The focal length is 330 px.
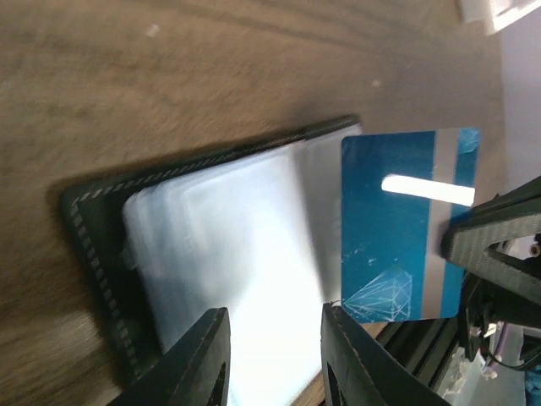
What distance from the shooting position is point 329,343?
84 mm

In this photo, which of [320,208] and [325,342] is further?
[320,208]

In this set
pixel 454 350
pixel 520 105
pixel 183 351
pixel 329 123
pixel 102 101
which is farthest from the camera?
pixel 520 105

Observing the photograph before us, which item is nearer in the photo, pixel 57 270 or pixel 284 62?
pixel 57 270

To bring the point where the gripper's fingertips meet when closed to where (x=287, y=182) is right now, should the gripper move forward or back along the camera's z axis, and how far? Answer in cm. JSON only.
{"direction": "forward", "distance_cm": 4.0}

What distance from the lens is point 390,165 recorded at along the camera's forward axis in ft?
0.42

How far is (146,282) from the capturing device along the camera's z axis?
93mm

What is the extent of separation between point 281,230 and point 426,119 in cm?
21.1

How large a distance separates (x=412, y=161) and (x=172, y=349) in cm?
10.7

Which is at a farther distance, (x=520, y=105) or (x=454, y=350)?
(x=520, y=105)

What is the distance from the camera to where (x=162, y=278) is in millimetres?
95

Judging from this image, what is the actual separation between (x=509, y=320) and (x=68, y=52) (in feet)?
1.53

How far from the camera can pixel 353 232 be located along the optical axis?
137 millimetres

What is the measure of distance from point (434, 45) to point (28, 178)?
1.070 ft

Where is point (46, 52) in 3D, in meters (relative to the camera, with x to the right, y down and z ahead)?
(-0.056, -0.038, 0.081)

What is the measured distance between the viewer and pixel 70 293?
0.08 m

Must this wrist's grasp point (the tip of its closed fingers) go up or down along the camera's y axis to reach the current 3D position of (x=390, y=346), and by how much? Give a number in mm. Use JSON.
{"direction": "down", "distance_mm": 65}

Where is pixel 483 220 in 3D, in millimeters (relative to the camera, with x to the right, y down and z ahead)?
(85, 6, 134)

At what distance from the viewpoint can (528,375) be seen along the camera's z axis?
0.66 meters

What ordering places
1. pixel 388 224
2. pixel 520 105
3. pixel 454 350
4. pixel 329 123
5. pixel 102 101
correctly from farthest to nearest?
pixel 520 105 > pixel 454 350 > pixel 329 123 > pixel 388 224 > pixel 102 101

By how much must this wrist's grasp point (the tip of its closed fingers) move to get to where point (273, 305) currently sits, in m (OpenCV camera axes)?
(-0.001, 0.003, 0.031)

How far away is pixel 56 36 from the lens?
0.08 metres

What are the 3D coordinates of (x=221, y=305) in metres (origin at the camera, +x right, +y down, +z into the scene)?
(-0.017, 0.033, 0.108)

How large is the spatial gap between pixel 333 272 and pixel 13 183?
0.417ft

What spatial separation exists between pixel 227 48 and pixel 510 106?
0.64 m

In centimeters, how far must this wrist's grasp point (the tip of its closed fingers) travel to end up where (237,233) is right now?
3.4

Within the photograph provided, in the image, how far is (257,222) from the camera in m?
0.12
